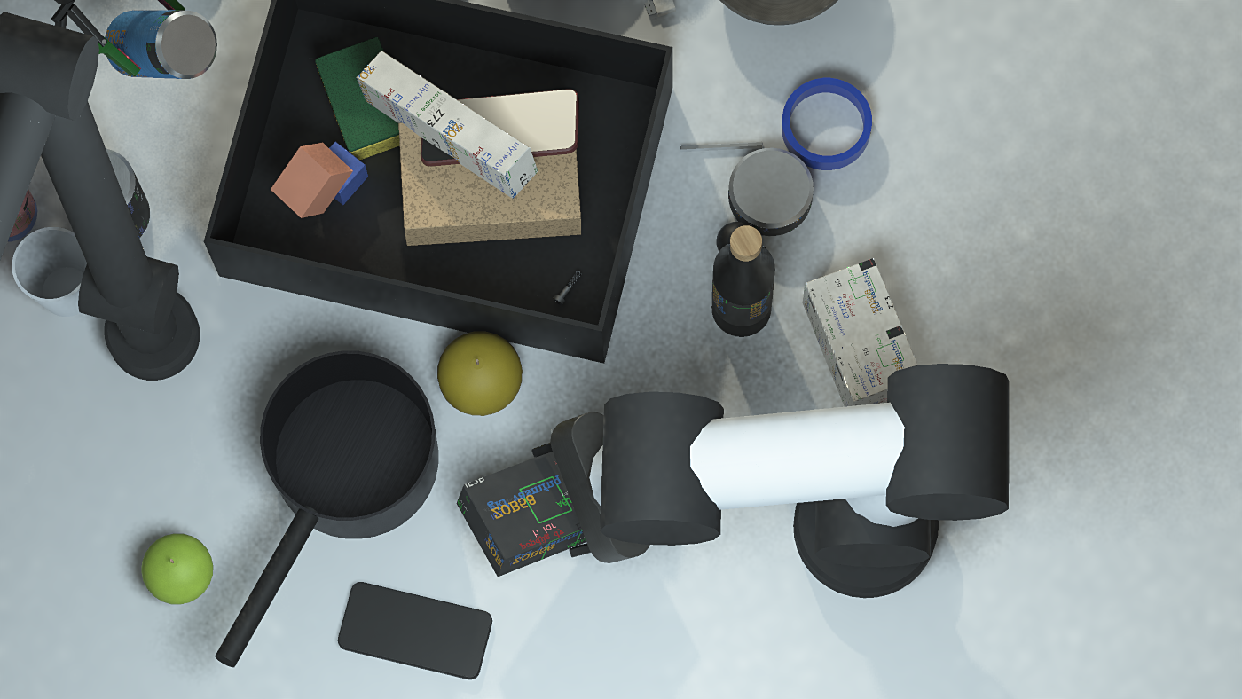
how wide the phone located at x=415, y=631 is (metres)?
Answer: 0.07
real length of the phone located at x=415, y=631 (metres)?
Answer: 0.14
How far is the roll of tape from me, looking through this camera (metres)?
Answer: 3.55
